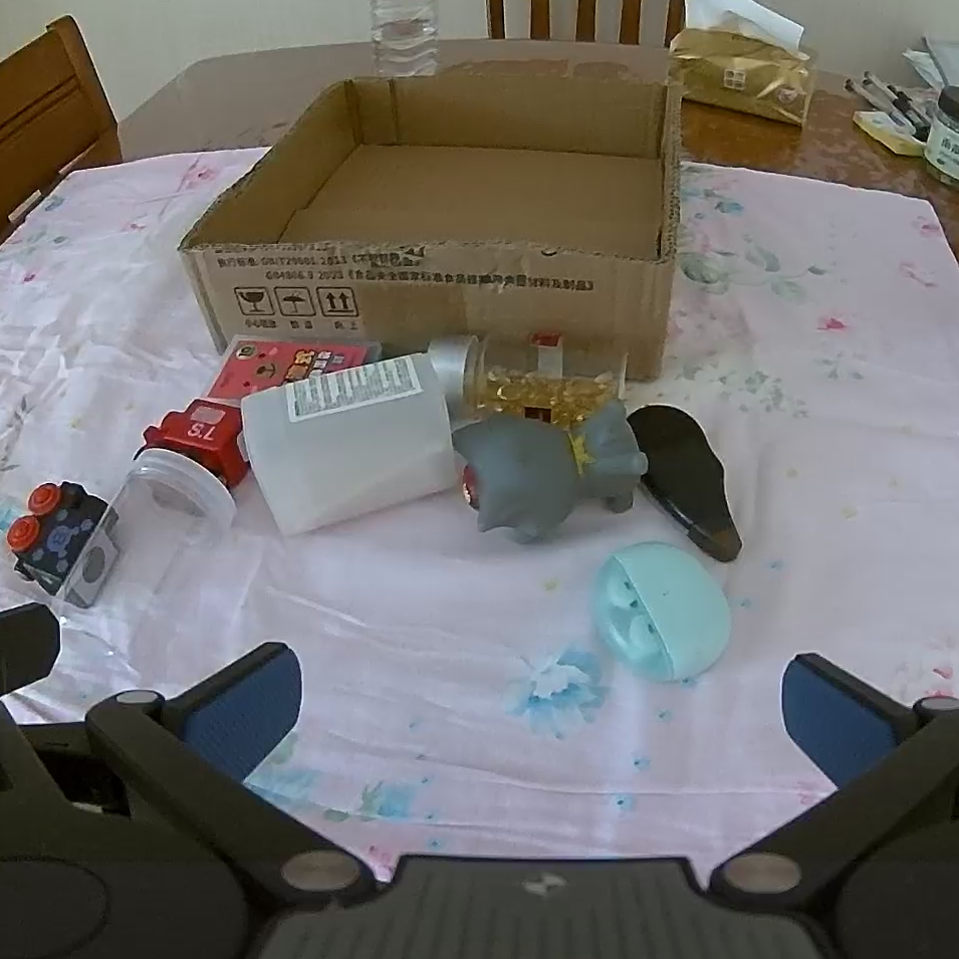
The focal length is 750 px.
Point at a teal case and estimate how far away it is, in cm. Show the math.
Position in the image: (661, 613)
Edge pixels: (608, 557), (710, 665)
Apparent size = √((710 - 608)² + (665 - 557)²) = 149 px
Actual size ≈ 5.9 cm
Depth = focal length · actual size / apparent size = 750 · 5.9 / 149 = 29.7 cm
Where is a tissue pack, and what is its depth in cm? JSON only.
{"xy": [741, 70], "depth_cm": 57.4}
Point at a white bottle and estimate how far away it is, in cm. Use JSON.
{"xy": [349, 447], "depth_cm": 29.2}
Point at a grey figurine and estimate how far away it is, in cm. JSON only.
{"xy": [550, 477], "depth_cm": 30.1}
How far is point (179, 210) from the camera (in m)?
0.51
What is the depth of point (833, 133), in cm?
59.5
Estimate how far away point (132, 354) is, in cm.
40.0
